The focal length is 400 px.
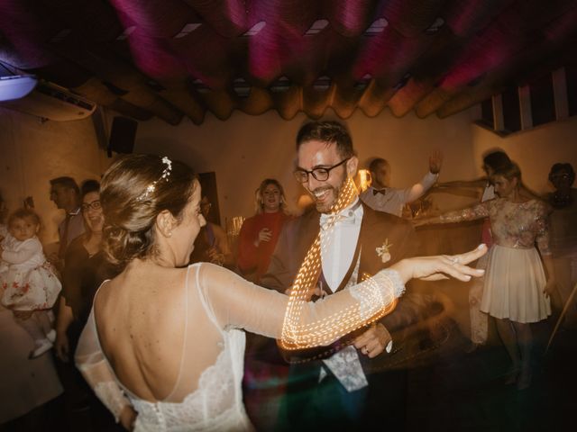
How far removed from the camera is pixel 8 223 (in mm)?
3932

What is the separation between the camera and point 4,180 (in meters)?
5.00

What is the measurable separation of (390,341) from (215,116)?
8072 millimetres

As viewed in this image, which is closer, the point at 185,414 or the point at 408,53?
the point at 185,414

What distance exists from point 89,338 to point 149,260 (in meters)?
0.46

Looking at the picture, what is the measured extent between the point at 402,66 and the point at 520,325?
11.5ft

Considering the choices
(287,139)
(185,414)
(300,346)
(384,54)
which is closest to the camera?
(185,414)

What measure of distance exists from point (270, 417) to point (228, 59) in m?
4.33

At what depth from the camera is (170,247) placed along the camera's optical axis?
1518 millimetres

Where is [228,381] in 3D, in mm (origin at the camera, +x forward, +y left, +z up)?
(1512, 229, -632)

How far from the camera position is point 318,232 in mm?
2373

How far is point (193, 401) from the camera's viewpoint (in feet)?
4.88

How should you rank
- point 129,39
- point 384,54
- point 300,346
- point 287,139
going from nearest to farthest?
point 300,346 → point 129,39 → point 384,54 → point 287,139

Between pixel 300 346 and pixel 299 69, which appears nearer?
pixel 300 346

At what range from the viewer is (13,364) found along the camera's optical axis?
10.6 feet

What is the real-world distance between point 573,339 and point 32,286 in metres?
5.98

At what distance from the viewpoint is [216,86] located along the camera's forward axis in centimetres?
571

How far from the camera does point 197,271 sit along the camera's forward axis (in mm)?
1403

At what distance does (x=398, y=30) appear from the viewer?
4188 mm

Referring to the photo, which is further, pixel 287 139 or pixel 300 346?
pixel 287 139

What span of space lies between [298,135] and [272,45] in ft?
9.08

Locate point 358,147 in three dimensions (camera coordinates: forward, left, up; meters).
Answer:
(9.27, -1.64, 1.62)

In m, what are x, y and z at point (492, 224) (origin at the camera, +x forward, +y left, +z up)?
(4.10, -2.11, -0.09)
